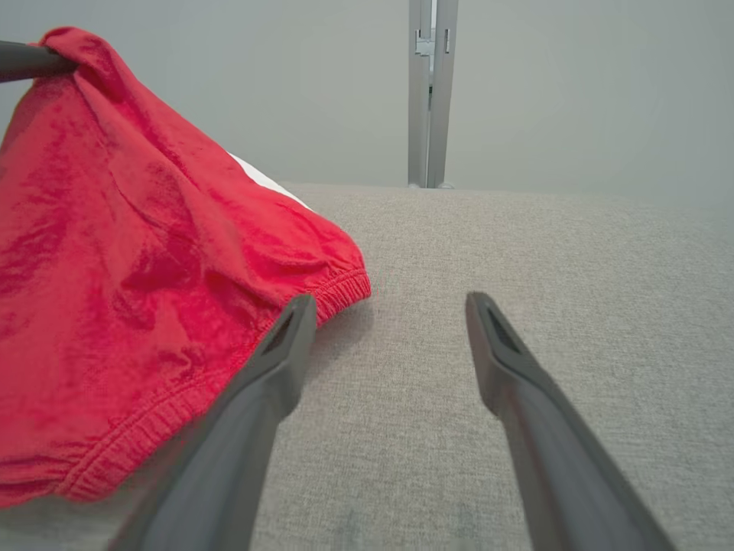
how far is the elastic hem at pixel (339, 286) from the spot at (674, 249) in real life
A. 51 cm B. 16 cm C. 9 cm D. 28 cm
D
By what amount is the spot at (529, 297) deeper than the elastic hem at pixel (339, 286)?
A. 3 cm B. 2 cm
A
The spot at (650, 435) or the spot at (674, 249), which one's closer?
A. the spot at (650, 435) B. the spot at (674, 249)
A
Checking: how far is the spot at (280, 98) from my camera right now?
A. 70 cm B. 125 cm C. 39 cm
A
